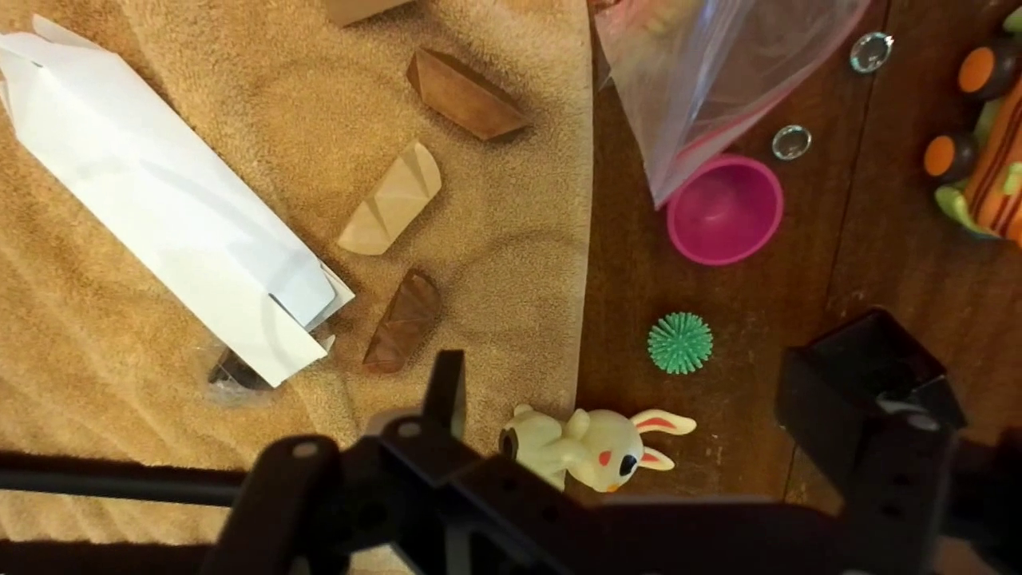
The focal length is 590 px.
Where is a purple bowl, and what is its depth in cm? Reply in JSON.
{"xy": [723, 209], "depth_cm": 33.5}
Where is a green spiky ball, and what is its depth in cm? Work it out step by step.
Pixel: (679, 343)
Endpoints: (647, 343), (713, 343)
Size in pixels = 713 − 647 = 66 px
True size ≈ 4.0 cm
Distance from the camera = focal length × true size / size in pixels = 590 × 4.0 / 66 = 35.8 cm
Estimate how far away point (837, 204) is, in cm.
34.0
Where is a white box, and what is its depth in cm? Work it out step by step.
Pixel: (160, 200)
Endpoints: (118, 239), (209, 148)
Size in pixels = √((209 − 118)² + (239 − 148)²) = 129 px
True size ≈ 6.1 cm
Distance from the camera = focal length × true size / size in pixels = 590 × 6.1 / 129 = 27.9 cm
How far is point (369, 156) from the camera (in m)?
0.313
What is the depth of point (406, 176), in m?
0.302
